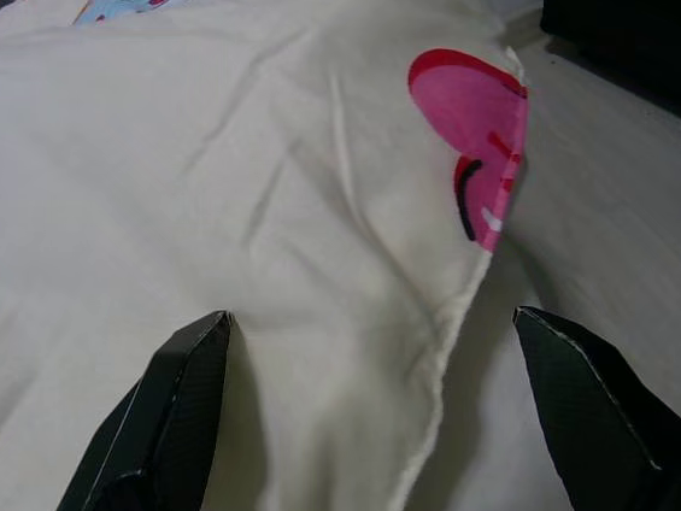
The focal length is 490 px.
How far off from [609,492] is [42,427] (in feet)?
0.359

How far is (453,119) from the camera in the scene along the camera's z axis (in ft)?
0.500

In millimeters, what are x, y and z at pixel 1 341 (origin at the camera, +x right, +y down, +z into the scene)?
(-81, 20, 114)

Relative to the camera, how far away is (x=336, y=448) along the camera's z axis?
0.099m

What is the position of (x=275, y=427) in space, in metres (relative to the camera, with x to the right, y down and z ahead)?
(-0.014, 0.035, 0.102)

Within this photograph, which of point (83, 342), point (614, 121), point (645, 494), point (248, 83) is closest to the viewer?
point (645, 494)

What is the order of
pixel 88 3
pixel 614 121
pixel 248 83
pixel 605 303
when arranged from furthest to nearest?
1. pixel 614 121
2. pixel 605 303
3. pixel 88 3
4. pixel 248 83

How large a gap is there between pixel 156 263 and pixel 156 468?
0.064 m

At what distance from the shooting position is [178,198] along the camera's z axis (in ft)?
0.432

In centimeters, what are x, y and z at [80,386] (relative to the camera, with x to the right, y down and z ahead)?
(-5.9, 2.9, 10.9)

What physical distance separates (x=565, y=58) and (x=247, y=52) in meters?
0.934

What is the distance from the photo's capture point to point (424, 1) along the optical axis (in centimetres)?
18.3

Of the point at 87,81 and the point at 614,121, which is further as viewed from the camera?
the point at 614,121

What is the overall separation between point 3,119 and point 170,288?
0.295ft

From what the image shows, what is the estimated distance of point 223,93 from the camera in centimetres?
14.6

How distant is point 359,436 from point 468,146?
0.302 feet

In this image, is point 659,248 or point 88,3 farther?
point 659,248

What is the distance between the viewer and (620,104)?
0.845 meters

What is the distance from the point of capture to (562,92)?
88.3 cm

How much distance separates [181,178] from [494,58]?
0.120m

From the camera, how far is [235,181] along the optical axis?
132mm

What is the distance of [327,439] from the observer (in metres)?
0.099

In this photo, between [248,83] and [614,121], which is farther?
[614,121]
